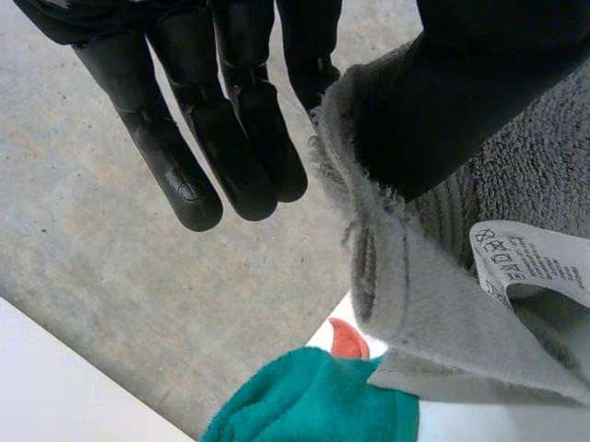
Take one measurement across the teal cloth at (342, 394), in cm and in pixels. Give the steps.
True size ≈ 15.4 cm
Edge pixels: (235, 394), (408, 394)
Size in the image = 408 - 235 = 173 px
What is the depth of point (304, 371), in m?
0.33
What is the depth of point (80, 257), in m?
0.60
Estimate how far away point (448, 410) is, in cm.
26.2
